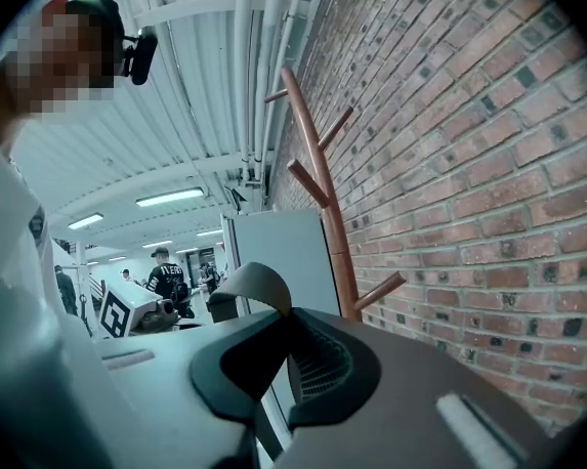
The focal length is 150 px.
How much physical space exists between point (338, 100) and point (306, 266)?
2.789ft

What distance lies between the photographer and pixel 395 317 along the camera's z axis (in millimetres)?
501

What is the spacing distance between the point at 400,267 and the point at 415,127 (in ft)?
1.471

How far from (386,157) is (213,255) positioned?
4.324 meters

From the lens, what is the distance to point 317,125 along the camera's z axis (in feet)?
2.680

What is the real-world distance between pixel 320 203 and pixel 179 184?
3.306 meters

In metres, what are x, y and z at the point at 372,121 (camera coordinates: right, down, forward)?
(0.284, -0.410, 0.451)

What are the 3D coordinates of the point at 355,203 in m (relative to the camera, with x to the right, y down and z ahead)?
(0.278, -0.140, 0.656)

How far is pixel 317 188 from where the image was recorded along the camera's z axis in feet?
0.710

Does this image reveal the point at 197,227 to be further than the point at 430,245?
Yes

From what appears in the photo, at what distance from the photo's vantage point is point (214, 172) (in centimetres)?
246.5

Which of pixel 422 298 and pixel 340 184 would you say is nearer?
pixel 422 298

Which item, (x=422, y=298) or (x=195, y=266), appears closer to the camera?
(x=422, y=298)

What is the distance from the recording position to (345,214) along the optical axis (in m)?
0.748

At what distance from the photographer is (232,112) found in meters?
1.450

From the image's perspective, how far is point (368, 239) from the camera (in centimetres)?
62.0

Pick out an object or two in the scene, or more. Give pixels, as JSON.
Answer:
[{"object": "coat rack", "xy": [321, 183]}]

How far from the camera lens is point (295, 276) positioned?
31.51 inches
